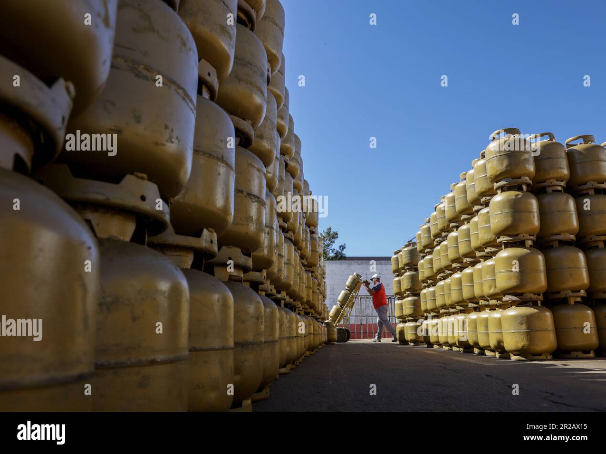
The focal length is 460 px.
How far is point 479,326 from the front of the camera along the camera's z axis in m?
6.27

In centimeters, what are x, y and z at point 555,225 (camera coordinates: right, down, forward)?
(321, -1, 585)

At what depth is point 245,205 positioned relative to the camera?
2445 mm

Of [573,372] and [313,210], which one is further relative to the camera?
[313,210]

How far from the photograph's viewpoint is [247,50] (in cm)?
255

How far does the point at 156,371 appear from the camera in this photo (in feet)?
4.00

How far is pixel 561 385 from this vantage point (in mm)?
3313

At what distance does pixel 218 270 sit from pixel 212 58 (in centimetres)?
101

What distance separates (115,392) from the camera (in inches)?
45.0

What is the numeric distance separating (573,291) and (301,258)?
362 centimetres

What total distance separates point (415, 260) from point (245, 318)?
9.71 m

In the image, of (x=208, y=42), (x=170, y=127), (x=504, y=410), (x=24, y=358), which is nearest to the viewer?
(x=24, y=358)

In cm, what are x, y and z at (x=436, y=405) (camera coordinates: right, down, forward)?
(74, 99, 256)

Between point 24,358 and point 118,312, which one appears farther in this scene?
point 118,312

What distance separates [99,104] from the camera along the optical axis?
1.22 metres

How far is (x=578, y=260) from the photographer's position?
5.73m

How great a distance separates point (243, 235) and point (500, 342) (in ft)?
15.0

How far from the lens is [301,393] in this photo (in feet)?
10.2

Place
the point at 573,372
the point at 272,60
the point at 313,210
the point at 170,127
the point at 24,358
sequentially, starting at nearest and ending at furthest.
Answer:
the point at 24,358 < the point at 170,127 < the point at 272,60 < the point at 573,372 < the point at 313,210

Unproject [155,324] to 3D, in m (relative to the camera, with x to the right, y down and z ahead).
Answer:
(-0.39, 0.26, 1.22)

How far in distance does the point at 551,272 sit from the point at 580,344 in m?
0.90

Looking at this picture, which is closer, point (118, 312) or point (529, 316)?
point (118, 312)
